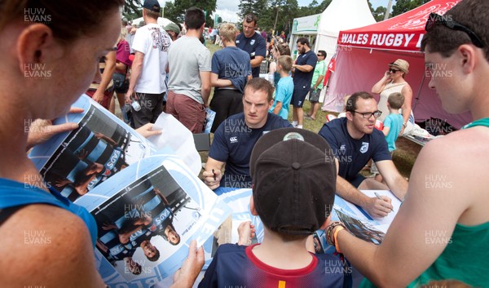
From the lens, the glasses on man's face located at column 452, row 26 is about 89.0 cm away.
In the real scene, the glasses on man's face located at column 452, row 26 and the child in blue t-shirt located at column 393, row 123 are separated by 248.8 cm, point to point.
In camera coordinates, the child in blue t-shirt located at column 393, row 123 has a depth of 321.7 cm.
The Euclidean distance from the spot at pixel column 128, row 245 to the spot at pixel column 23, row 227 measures 39.2 cm.
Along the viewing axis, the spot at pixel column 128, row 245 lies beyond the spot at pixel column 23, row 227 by 35.9 cm.
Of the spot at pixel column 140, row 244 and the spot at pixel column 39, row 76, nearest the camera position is the spot at pixel column 39, row 76.
